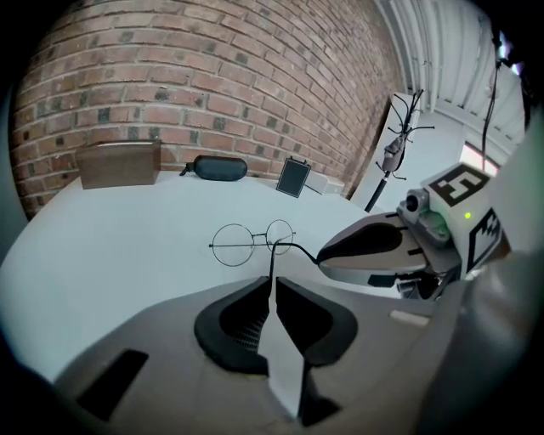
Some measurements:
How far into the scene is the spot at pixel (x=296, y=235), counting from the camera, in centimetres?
about 26.1 cm

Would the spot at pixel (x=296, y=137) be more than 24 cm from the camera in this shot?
yes

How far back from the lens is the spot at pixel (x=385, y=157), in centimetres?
about 70.8 cm

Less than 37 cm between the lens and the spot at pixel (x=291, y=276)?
yes

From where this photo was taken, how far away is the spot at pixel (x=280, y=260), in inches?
about 7.6 in

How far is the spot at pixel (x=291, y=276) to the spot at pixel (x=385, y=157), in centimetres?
about 108.3 cm

